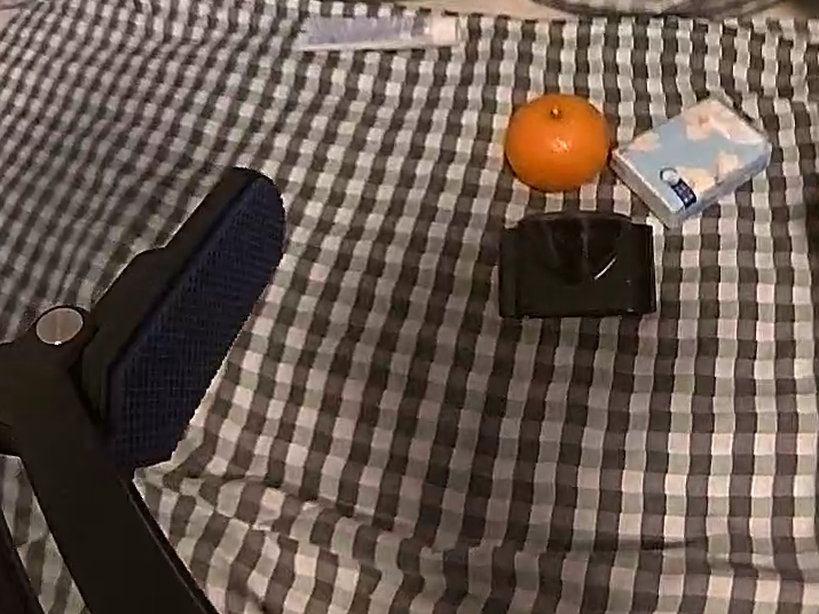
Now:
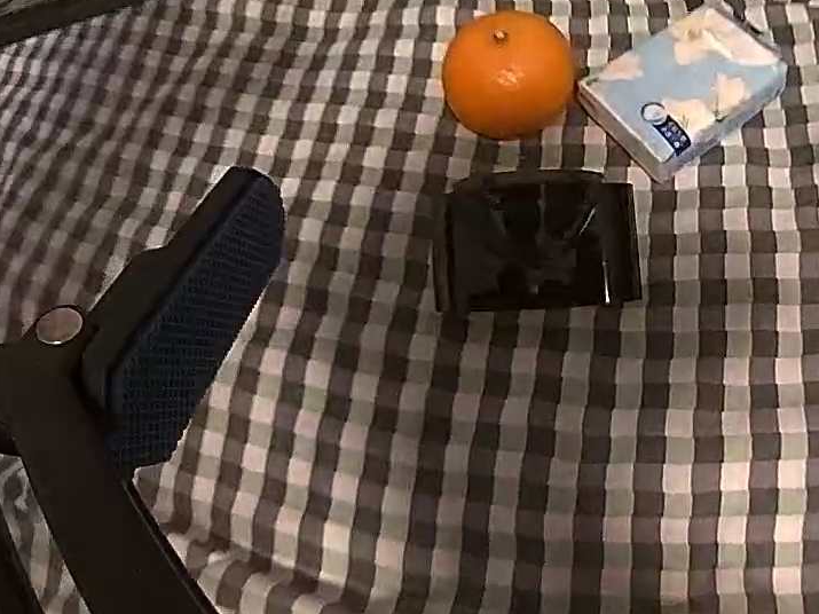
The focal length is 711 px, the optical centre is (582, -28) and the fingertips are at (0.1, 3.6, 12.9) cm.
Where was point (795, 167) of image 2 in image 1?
[774, 222]
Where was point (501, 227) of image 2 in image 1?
[555, 254]
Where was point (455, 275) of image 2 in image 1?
[516, 288]
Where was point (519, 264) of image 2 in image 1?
[568, 282]
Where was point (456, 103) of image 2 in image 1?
[516, 163]
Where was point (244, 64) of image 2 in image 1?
[332, 121]
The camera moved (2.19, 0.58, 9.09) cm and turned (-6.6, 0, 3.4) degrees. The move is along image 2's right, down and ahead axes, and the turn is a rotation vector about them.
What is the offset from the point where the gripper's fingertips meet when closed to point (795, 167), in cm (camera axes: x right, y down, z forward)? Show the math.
Same point in image 1: (774, 222)
Lens distortion: too large to triangulate
Depth ≈ 27.1 cm
Right of the camera ≈ 8.6 cm
Down from the camera ≈ 7.9 cm
Offset = (right, down, depth) - fingertips = (8.6, 7.9, 27.1) - (0.1, 3.6, 12.9) = (8.5, 4.3, 14.2) cm
Between the fingers? no
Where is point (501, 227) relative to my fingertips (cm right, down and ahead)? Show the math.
Same point in image 1: (555, 254)
Lens distortion: small
Without the rotation = (555, 254) rotated by (6.6, 0, -3.4) degrees = (570, 164)
Parallax in x = 570 - 501 = 69 px
Pixels from centre = 570 - 582 = -12 px
Depth = (focal length * move right - pixels from centre * move ahead) / parallax = (711 * 2.19 - (-12) * 9.09) / 69 = (1557.09 - (-109.08)) / 69 = 1666.17 / 69 = 24.1 cm
Right of the camera ≈ -2.9 cm
Down from the camera ≈ 9.2 cm
Offset = (right, down, depth) - fingertips = (-2.9, 9.2, 24.1) - (0.1, 3.6, 12.9) = (-3.0, 5.6, 11.2) cm
Between the fingers? no
